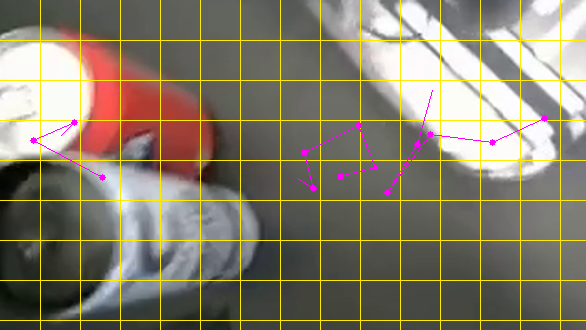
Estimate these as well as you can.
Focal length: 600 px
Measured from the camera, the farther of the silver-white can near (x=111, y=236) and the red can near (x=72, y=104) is the red can.
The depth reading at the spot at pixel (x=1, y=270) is 21.6 cm.
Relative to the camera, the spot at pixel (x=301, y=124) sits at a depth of 35.7 cm.
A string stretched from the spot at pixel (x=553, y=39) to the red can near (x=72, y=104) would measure 24.7 cm.
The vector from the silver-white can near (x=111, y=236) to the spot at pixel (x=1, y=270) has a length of 3.9 cm.
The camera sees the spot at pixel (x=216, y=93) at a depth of 37.2 cm.
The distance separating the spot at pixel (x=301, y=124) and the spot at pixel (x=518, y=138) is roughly 12.6 cm.
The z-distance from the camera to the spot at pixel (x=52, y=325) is 38.4 cm.
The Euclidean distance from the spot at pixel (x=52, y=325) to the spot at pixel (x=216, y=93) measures 17.5 cm.
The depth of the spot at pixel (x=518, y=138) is 32.4 cm.
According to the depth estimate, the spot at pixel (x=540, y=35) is 32.7 cm from the camera.
